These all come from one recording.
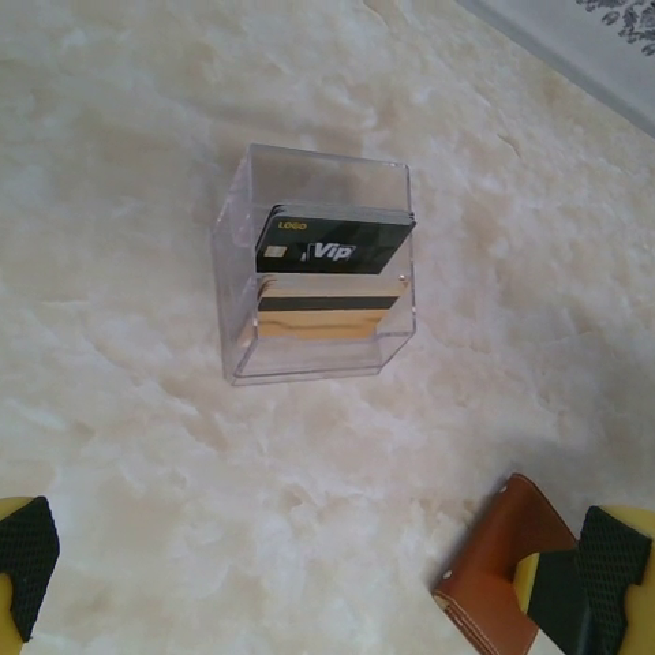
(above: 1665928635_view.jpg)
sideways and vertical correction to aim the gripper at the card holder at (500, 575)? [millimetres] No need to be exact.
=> Right by 118 millimeters; down by 218 millimeters
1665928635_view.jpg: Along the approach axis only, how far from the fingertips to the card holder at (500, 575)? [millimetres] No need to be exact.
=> 170 millimeters
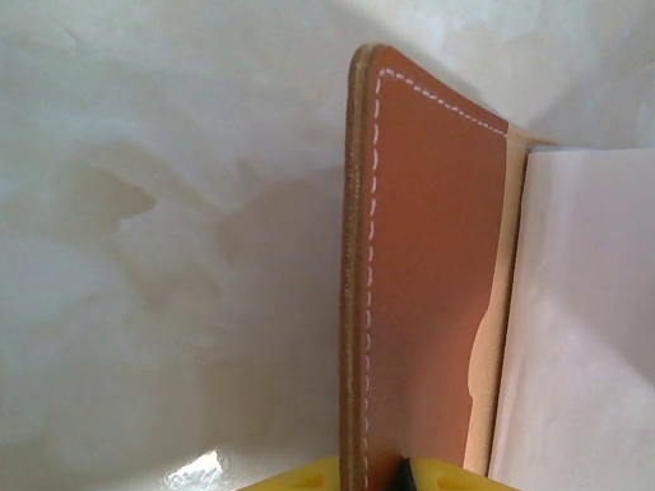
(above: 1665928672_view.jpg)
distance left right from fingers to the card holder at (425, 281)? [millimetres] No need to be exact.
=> Right by 7 millimeters
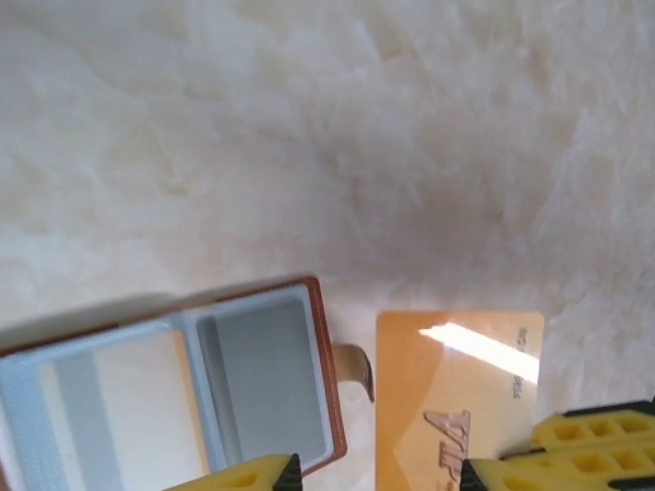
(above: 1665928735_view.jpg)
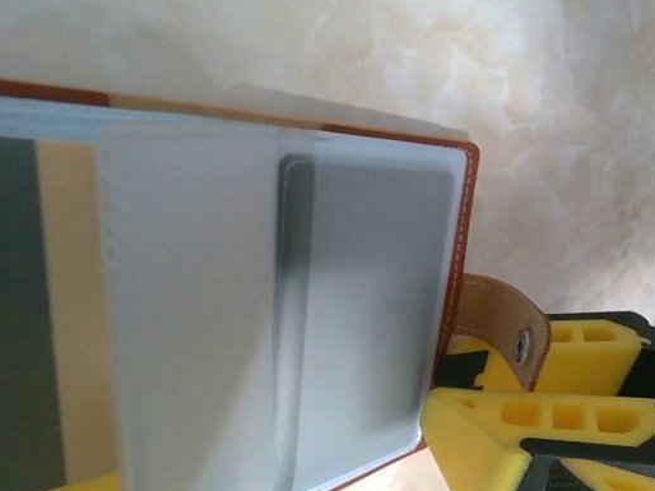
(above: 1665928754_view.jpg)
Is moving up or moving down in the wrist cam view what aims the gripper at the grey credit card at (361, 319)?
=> Up
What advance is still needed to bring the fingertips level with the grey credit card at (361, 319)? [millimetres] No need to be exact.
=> 44 millimeters
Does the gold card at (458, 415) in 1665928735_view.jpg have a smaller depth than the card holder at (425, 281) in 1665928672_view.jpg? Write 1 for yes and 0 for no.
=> 0
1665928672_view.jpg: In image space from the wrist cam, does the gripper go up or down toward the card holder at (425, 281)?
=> Up
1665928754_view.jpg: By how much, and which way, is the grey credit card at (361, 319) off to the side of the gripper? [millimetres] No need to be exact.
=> Left by 5 millimeters
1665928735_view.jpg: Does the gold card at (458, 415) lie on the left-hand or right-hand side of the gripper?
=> Right
